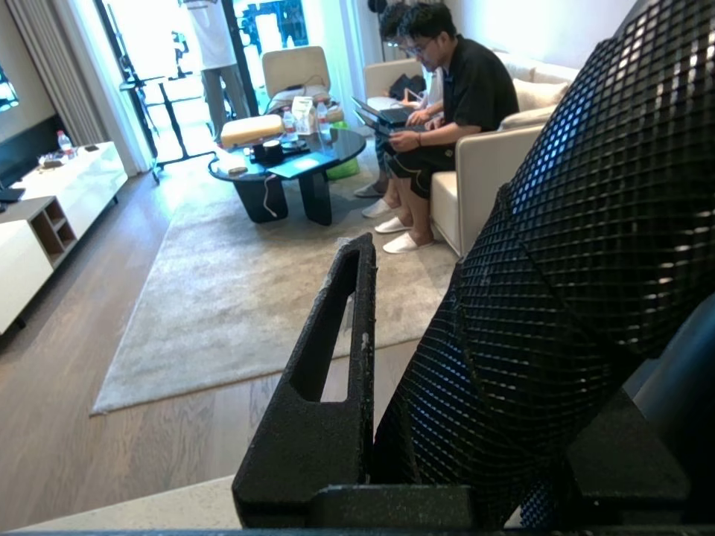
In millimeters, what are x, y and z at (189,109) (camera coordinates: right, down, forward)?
(-1501, -1423, 4453)

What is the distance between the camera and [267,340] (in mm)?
2041

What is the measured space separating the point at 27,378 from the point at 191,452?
38.02 inches

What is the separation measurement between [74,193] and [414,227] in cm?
217.5

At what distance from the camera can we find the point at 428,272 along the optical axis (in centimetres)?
235.1

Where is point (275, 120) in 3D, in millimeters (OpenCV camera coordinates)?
(-541, -978, 3266)

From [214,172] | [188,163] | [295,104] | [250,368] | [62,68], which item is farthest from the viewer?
[188,163]

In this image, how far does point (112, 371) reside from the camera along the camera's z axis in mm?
2005

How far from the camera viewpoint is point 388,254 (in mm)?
2562

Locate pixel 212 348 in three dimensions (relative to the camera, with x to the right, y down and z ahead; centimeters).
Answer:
(-59.8, 33.6, 204.4)

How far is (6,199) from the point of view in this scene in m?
2.882

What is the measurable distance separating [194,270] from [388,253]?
1.064m

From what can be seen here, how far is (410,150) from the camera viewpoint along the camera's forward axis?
2.338 m

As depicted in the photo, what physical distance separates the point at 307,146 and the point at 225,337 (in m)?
1.349

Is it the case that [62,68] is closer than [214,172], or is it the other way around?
[214,172]

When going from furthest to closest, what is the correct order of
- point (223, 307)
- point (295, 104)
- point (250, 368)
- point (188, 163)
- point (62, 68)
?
point (188, 163), point (62, 68), point (295, 104), point (223, 307), point (250, 368)

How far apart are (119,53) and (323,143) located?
2.216 metres

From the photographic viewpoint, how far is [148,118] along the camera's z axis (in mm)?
4335

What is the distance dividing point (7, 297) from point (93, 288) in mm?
448

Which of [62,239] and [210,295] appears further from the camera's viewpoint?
[62,239]

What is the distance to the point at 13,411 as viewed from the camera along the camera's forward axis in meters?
1.896

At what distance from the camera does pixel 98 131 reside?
13.315ft

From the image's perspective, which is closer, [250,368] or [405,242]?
[250,368]
